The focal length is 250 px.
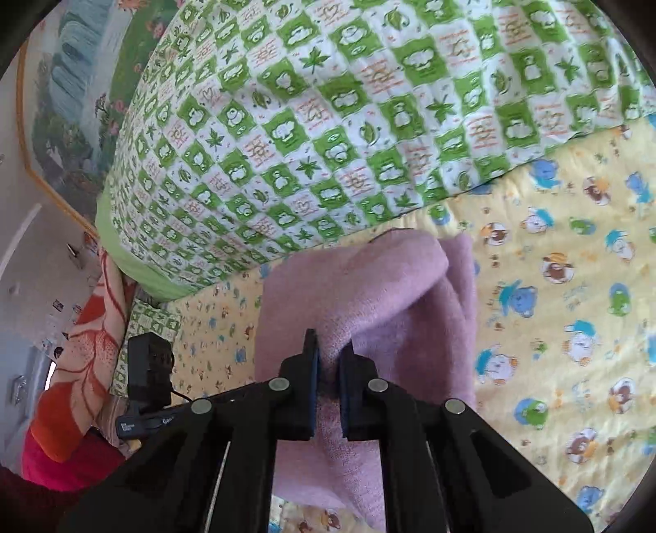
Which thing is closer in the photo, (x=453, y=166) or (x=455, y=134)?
(x=455, y=134)

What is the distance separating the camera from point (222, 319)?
18.72 inches

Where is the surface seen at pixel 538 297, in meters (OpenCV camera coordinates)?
(0.171, 0.021, 0.147)

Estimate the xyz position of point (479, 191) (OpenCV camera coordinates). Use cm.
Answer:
(16.1, -8.4, 21.8)

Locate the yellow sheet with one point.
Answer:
[573,307]

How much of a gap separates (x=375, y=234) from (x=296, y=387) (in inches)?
9.95

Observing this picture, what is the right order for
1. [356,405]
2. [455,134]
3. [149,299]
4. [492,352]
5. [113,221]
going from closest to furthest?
[356,405] → [492,352] → [455,134] → [113,221] → [149,299]

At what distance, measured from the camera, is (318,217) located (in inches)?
13.26

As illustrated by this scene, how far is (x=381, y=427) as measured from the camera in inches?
2.47

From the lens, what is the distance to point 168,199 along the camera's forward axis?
33.8 centimetres

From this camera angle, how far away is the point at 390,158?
241mm

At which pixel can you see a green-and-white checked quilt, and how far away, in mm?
(328, 123), 227 mm

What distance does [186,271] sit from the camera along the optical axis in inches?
20.88

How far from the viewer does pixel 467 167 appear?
21.6 cm

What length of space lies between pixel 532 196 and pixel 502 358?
15.4 cm

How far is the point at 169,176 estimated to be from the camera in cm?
29.8

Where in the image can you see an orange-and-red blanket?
(82, 368)

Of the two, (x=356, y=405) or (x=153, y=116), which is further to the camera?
(x=153, y=116)

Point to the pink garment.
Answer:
(369, 295)

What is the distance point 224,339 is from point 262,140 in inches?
14.18

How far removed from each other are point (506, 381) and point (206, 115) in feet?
1.309
